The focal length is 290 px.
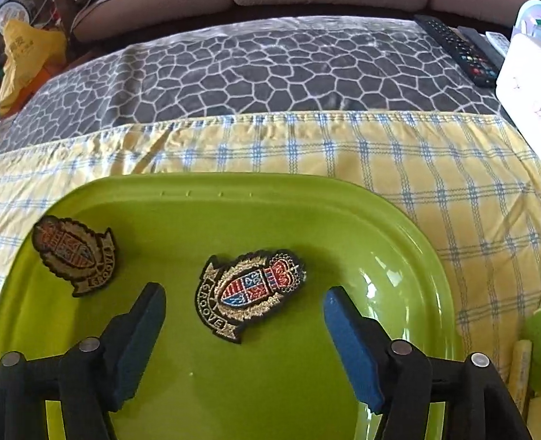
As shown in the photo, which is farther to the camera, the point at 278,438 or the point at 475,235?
the point at 475,235

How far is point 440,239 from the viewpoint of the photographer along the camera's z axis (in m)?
0.183

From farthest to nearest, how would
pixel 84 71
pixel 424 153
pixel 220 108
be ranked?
1. pixel 84 71
2. pixel 220 108
3. pixel 424 153

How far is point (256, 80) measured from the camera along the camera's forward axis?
29.5 centimetres

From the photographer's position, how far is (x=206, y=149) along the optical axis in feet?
0.792

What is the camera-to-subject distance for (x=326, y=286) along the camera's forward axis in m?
0.175

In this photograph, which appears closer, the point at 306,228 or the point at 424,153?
the point at 306,228

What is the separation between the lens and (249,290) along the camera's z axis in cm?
17.3

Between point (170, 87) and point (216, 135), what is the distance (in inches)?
4.77

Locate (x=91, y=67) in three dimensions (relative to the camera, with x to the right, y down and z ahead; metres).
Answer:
(-0.311, -0.270, 0.389)

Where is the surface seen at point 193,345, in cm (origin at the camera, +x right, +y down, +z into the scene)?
(-4.6, 7.8, 16.4)

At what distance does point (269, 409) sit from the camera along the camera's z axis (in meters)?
0.142

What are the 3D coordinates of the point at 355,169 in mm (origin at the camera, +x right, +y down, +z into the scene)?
(67, -39, 218)

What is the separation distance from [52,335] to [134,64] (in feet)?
1.255

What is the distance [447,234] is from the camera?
0.184 m

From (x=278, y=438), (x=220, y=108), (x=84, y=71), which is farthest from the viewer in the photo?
(x=84, y=71)

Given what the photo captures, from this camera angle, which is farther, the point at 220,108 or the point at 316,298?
the point at 220,108

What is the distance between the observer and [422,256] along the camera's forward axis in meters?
0.135

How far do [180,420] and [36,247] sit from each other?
154mm

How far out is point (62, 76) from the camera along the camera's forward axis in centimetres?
40.1

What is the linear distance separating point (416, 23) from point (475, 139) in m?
0.278

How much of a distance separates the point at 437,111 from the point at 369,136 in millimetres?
95

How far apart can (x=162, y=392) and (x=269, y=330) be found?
79 millimetres
